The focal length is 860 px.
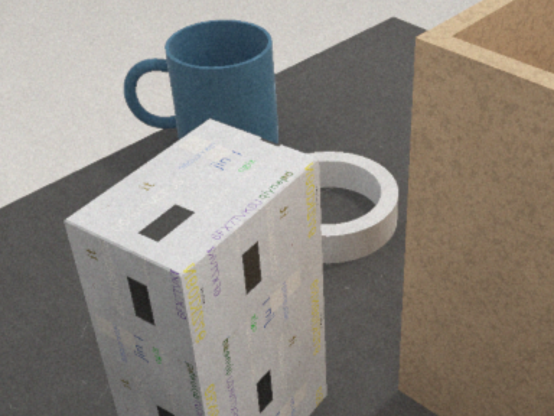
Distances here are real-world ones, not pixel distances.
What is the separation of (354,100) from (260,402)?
0.39m

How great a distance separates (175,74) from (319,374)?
0.28 meters

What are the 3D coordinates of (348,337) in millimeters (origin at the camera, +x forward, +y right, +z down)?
(523, 44, 79)

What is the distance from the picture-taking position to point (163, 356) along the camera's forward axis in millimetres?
373

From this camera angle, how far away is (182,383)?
1.236 ft

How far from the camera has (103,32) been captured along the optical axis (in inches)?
102.71

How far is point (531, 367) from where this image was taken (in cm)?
39.5

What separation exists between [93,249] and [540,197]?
0.18 meters

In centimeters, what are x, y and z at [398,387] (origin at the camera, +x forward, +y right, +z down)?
(48.6, 7.0, 10.3)

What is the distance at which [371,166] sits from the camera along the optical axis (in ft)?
2.05

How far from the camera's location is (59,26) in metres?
2.65

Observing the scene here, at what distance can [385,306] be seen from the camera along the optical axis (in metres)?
0.54

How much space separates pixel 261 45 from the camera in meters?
0.68

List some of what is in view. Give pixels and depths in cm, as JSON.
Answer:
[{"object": "box", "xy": [208, 305], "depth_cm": 35.3}, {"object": "mug", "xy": [214, 87], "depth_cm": 63.2}]
